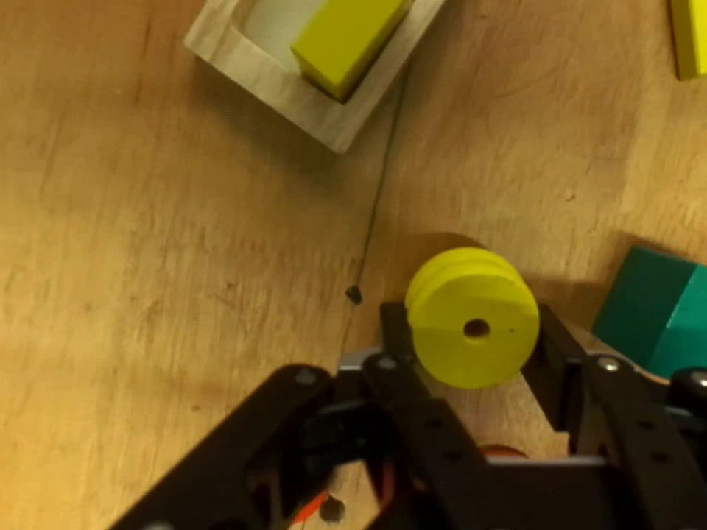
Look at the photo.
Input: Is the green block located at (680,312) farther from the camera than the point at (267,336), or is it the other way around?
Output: The point at (267,336).
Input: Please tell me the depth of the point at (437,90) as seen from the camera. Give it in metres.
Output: ~0.162 metres.
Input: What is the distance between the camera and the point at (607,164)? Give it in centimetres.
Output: ~16.6 centimetres.
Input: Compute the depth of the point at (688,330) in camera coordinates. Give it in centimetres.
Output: ~14.3 centimetres.
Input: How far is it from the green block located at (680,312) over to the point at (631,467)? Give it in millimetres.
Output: ~76 millimetres.
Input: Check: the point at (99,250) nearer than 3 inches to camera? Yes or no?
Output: No.
